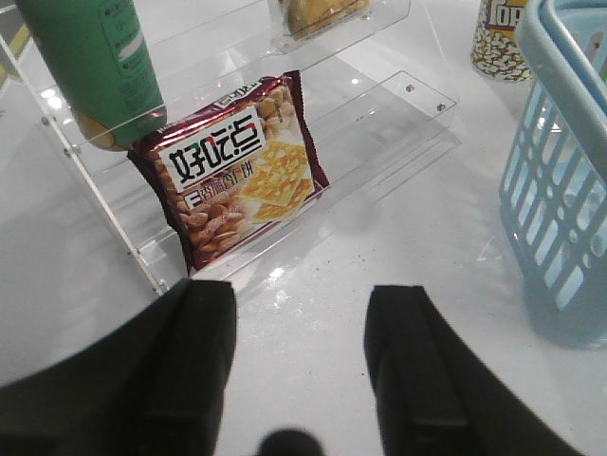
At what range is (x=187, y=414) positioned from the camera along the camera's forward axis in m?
0.073

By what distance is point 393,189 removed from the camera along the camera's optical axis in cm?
45.7

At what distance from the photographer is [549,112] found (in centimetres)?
31.9

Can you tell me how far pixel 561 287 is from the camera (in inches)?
13.05

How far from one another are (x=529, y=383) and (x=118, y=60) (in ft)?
1.188

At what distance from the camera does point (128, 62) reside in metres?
0.309

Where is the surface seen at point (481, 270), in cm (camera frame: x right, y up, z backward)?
(15.0, -5.4, -39.7)

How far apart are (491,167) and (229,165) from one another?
0.895 ft

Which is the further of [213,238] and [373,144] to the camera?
[373,144]

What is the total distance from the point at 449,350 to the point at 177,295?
0.059 m

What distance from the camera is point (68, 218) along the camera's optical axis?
44.5 centimetres

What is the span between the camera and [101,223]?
441 mm

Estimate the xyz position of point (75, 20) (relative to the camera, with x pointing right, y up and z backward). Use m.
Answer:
(-0.134, 0.109, -0.275)

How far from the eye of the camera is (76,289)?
397 millimetres

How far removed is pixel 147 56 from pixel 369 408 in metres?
0.293

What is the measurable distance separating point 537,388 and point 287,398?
17.9 cm

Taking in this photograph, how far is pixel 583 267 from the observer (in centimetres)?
30.0

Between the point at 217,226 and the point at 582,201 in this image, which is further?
the point at 217,226

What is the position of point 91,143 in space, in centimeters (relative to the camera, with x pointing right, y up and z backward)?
(-15.7, 4.6, -34.5)

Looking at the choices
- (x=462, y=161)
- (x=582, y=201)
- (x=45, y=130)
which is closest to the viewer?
(x=582, y=201)

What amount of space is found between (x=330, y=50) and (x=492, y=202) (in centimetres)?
20.9

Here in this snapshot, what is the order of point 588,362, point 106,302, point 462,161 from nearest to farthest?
point 588,362 < point 106,302 < point 462,161
